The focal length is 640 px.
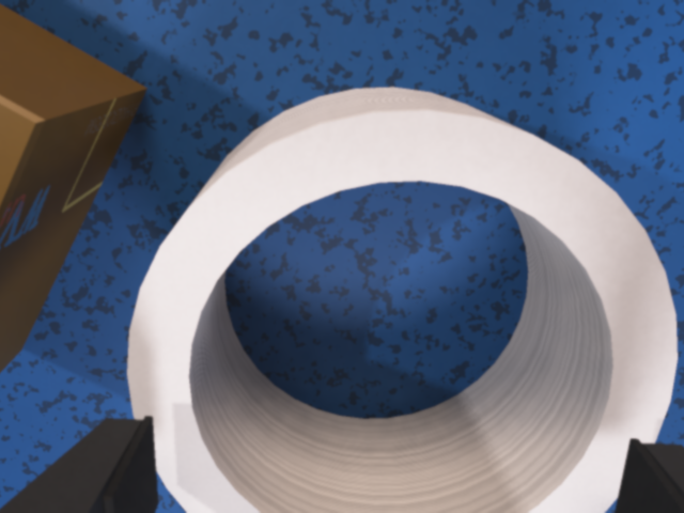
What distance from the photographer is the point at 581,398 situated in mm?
129

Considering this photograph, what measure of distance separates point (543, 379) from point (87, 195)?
0.11 metres

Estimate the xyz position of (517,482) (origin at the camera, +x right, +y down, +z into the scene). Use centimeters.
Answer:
(3.6, 4.7, 13.4)

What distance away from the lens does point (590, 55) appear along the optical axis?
5.74 inches

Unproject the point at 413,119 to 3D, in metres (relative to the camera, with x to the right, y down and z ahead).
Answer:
(0.011, -0.021, 0.101)

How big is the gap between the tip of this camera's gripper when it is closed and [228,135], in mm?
83

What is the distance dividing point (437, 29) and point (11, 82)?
0.292 ft

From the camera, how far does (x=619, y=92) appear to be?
0.488ft

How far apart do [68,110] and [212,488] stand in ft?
0.24

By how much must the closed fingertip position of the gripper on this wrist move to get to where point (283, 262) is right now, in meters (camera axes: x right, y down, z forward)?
(-0.022, -0.035, 0.050)

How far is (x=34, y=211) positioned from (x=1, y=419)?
92 millimetres

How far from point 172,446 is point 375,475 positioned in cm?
5.4

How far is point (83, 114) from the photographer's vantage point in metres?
0.10

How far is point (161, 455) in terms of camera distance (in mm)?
120

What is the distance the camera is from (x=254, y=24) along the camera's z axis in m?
0.14

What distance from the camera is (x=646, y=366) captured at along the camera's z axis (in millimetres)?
117

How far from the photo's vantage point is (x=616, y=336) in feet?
0.38

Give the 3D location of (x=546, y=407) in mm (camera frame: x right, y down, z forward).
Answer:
(44, 32, 140)

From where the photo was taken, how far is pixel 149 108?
0.477 feet

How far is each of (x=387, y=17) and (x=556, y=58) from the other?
39 millimetres
